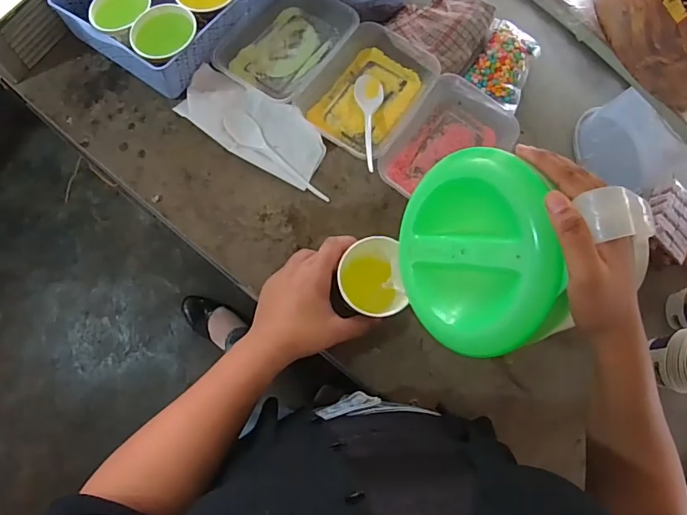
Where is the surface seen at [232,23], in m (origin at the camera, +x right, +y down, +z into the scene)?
(-0.128, -0.288, 0.557)

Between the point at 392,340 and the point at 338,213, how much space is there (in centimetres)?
15.5

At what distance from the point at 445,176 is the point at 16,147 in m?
1.692

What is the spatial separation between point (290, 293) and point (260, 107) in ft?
0.781

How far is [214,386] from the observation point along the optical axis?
1.337ft

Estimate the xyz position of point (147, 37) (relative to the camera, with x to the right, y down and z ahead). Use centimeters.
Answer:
(-21.1, -24.8, 48.9)

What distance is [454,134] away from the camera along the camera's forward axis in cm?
60.8

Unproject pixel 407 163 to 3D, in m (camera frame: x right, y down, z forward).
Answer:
(0.078, -0.112, 0.594)

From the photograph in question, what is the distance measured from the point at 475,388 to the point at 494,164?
0.294 meters

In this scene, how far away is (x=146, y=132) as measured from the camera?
1.835ft

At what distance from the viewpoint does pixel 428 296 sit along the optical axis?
1.273ft

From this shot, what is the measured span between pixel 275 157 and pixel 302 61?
0.462ft

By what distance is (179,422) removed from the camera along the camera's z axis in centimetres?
38.5

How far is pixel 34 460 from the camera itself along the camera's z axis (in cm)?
126.2

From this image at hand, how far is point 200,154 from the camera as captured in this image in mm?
563

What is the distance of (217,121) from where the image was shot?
1.839 ft

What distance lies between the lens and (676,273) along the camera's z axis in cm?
63.2
